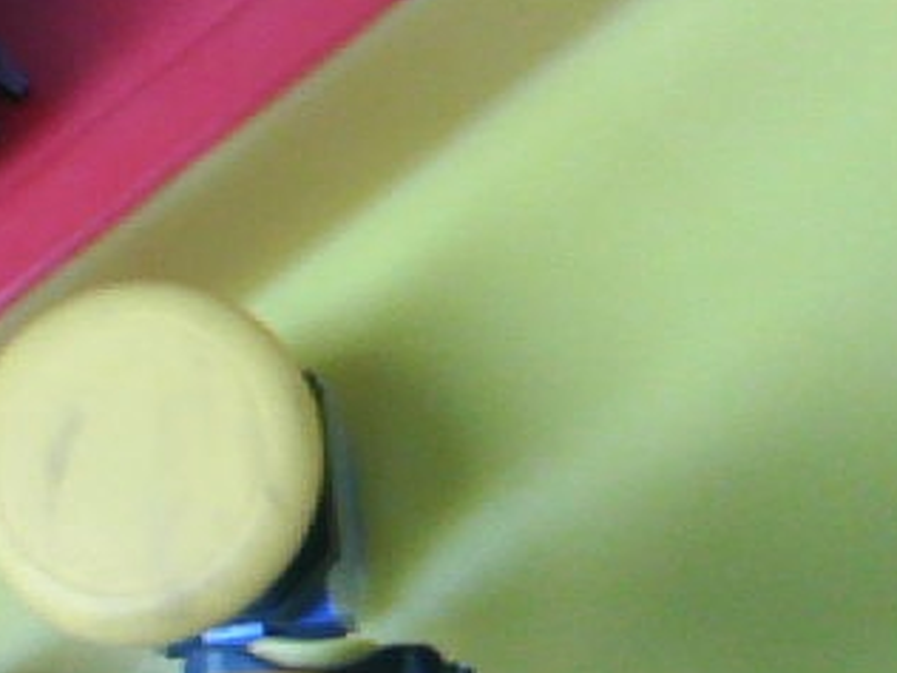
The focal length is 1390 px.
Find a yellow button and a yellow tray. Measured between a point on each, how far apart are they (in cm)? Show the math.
Yellow button: pixel (146, 450), depth ≈ 14.2 cm
Yellow tray: pixel (705, 251), depth ≈ 20.8 cm
Difference in the image plane ≈ 8.3 cm
Depth difference = 20.8 − 14.2 = 6.6 cm
Straight-line distance = √(difference in the image plane² + depth difference²) = √(8.3² + 6.6²) = 10.6 cm
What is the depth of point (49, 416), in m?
0.145
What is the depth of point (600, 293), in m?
0.210
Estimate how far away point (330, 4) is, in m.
0.195
